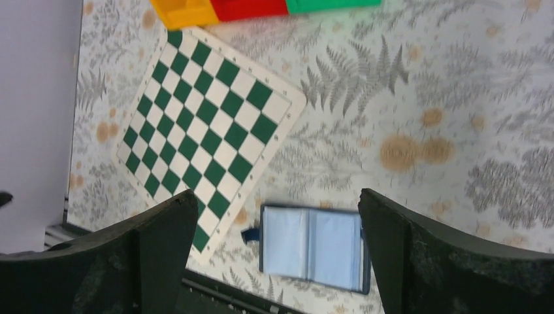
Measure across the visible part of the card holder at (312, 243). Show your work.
Physical size ≈ 9.9 cm
Edges: (311, 281), (318, 208)
Size in pixels = √((318 - 311)² + (281 - 208)²) = 73 px
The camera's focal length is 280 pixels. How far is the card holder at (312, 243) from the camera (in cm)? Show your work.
Depth = focal length · physical size / size in pixels = 280 · 9.9 / 73 = 38.0 cm
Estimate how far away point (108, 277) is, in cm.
7.3
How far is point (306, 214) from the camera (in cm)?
38.5
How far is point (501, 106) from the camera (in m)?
0.30
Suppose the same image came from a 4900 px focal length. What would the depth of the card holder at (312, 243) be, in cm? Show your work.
Depth = focal length · physical size / size in pixels = 4900 · 9.9 / 73 = 664.5 cm
